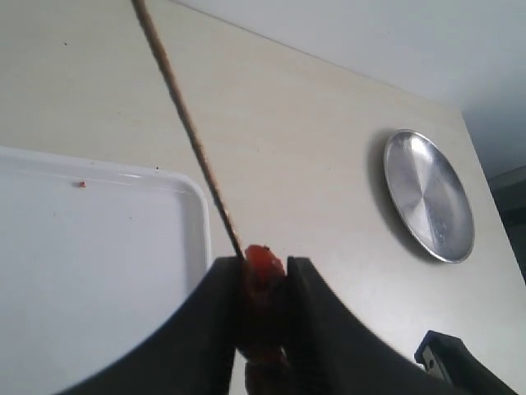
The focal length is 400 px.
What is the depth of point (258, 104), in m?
0.460
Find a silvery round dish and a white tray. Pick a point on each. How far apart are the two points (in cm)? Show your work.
Silvery round dish: at (426, 191), depth ≈ 60.5 cm
White tray: at (103, 258), depth ≈ 29.0 cm
Gap across the image ≈ 36.0 cm
Depth gap = 60.5 − 29.0 = 31.5 cm
Total distance = √(gap across the image² + depth gap²) = √(36.0² + 31.5²) = 47.8 cm
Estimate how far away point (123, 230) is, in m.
0.307
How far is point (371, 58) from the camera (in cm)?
60.8
